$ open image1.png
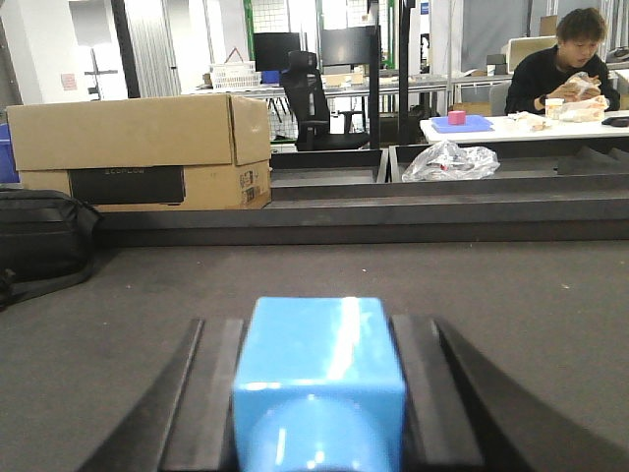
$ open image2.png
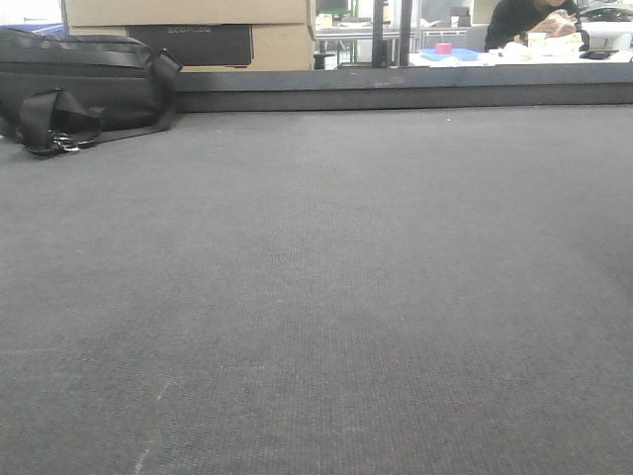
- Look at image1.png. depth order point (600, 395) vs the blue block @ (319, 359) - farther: Point (600, 395)
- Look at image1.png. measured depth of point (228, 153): 93.1 cm
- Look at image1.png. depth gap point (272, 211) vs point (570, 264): 14.3 cm
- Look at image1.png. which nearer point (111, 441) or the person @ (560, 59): Point (111, 441)
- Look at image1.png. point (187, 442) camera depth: 7.7 cm
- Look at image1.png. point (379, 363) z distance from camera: 8.8 cm
